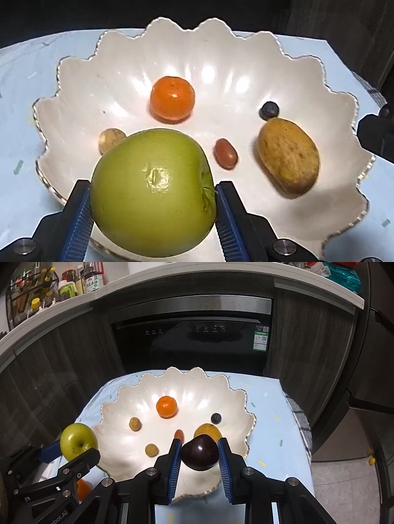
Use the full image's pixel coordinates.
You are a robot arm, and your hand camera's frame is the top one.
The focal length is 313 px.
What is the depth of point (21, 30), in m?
0.547
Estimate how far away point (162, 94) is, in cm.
29.4
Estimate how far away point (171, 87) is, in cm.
29.6
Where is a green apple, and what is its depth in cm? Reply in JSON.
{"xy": [152, 191], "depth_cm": 9.1}
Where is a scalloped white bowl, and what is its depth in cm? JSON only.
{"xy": [75, 84], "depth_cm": 28.1}
